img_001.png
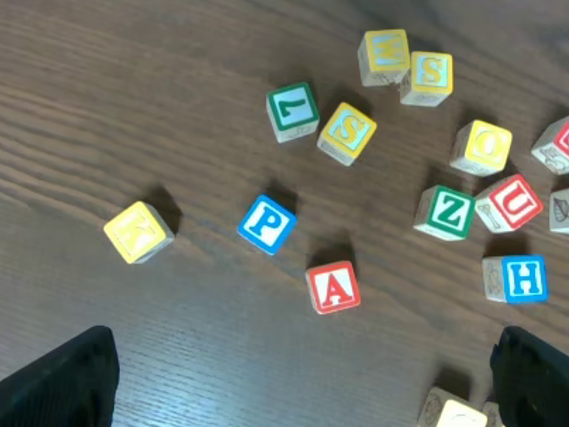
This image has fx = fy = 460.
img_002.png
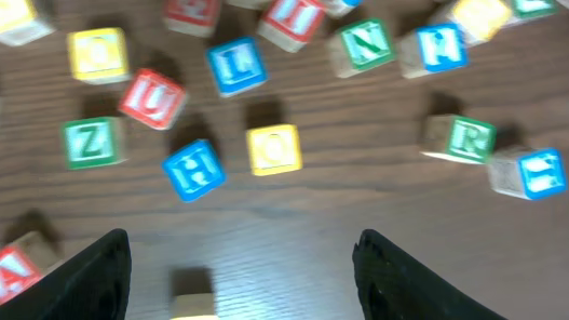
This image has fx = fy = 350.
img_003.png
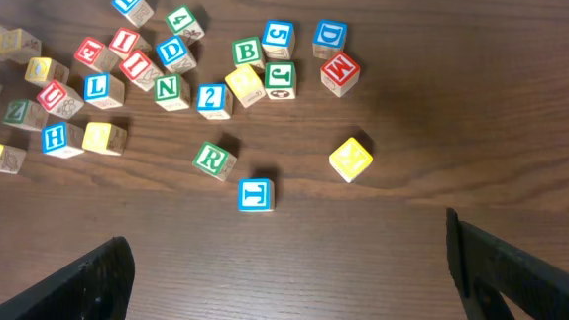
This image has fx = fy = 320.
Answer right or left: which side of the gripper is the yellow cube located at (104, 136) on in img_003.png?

Left.

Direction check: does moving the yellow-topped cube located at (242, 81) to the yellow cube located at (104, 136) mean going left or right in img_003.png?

Left.

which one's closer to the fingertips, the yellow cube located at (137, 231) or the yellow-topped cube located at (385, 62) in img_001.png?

The yellow cube.

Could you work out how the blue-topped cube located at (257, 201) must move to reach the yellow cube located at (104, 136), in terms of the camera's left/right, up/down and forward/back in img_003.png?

Left 17cm, then up 6cm, then forward 4cm.

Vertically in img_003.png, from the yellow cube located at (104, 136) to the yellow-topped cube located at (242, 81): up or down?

Up.

